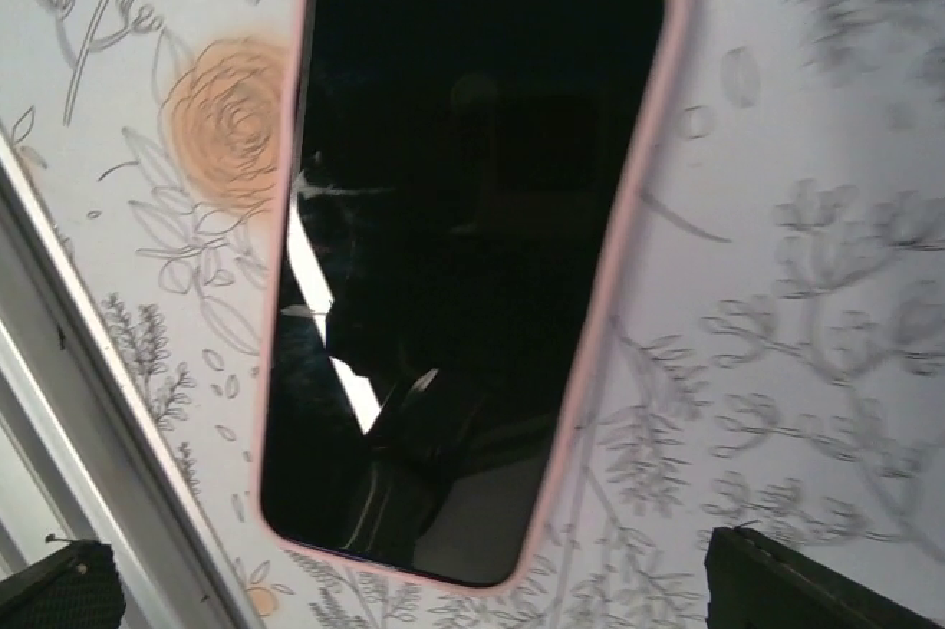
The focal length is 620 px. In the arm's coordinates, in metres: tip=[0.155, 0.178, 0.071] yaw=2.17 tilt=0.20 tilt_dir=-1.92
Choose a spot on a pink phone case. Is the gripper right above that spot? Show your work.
Pink phone case: pixel (674, 29)
Going straight down, the gripper lands at: (448, 420)
Error right in the image ≈ 0.046 m
Error up in the image ≈ 0.086 m
Image right, in the arm's axes = (cos(yaw), sin(yaw)) = (cos(2.17), sin(2.17)) = (-0.564, 0.826)
Image up, in the arm's axes = (-sin(yaw), cos(yaw)) = (-0.826, -0.564)
Move = error right × image right + error up × image up = 0.046 × (-0.564, 0.826) + 0.086 × (-0.826, -0.564) = (-0.097, -0.011) m
Target = tip + move = (0.155, 0.178) + (-0.097, -0.011) = (0.058, 0.167) m
Length of the move = √((-0.097)² + (-0.011)²) = 0.098 m
Lined up (within 0.02 m)? 0.098 ≥ 0.02, so no
